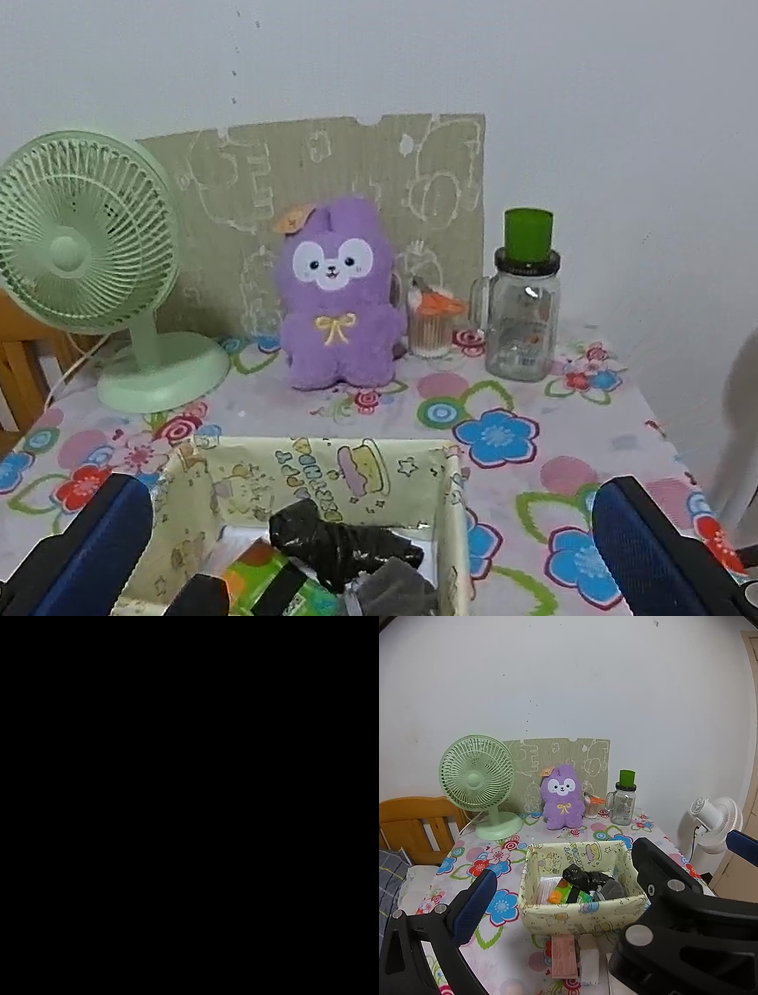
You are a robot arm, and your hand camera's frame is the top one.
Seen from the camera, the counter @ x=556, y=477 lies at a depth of 44.4 centimetres.
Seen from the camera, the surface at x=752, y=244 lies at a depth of 66.7 centimetres.
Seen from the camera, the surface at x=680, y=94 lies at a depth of 58.8 centimetres.
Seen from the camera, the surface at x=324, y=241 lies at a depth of 61.4 centimetres.
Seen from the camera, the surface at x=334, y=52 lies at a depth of 58.7 centimetres.
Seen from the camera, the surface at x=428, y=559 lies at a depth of 35.6 centimetres.
